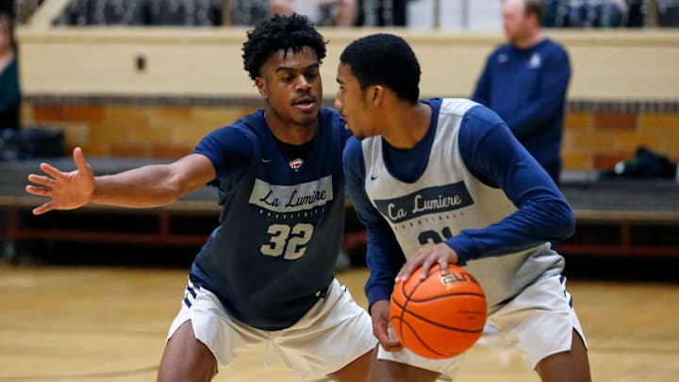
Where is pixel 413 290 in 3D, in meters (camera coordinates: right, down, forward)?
(0.21, 0.28, 6.21)

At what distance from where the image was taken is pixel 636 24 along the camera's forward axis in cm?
1940

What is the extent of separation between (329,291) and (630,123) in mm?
11117

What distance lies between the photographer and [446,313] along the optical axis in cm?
616

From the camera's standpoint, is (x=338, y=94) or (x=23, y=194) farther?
(x=23, y=194)

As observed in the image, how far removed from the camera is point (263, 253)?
7845 millimetres

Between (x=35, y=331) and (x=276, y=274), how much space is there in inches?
234

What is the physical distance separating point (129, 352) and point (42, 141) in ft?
28.4

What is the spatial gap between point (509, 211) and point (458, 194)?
243mm

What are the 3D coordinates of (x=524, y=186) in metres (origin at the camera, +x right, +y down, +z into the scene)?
(0.54, -0.01, 6.45)

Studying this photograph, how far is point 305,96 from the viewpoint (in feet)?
25.0

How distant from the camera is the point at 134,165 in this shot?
19.4m

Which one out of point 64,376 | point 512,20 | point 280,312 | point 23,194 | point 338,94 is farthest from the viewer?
point 23,194

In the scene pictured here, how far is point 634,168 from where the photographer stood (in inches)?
695

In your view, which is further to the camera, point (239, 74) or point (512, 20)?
point (239, 74)

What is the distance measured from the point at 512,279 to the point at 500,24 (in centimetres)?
1308

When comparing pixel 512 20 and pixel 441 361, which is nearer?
pixel 441 361

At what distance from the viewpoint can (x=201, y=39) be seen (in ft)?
68.9

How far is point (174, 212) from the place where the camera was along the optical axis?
19.3m

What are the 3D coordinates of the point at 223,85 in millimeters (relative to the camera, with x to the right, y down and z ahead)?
(-1097, -995, 20911)

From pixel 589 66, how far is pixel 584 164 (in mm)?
862

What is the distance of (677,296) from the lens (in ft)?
53.7

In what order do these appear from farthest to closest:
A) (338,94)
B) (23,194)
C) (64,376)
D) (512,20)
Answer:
1. (23,194)
2. (512,20)
3. (64,376)
4. (338,94)
